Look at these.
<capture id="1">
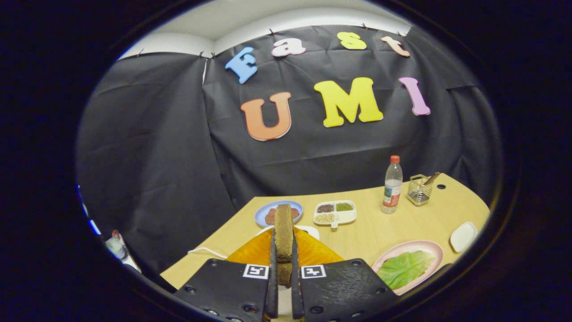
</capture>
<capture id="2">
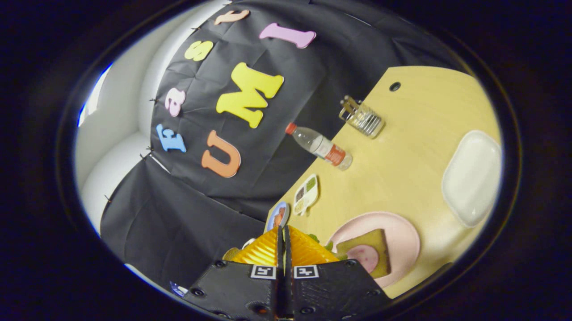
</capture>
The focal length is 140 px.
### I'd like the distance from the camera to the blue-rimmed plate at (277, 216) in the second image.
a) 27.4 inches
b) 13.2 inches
a

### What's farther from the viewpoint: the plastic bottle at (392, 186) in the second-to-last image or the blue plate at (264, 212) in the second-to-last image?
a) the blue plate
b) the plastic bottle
a

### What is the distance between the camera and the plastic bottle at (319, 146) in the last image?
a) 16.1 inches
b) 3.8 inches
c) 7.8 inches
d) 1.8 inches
a

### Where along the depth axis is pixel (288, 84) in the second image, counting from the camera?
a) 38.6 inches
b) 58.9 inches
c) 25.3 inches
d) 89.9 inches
c

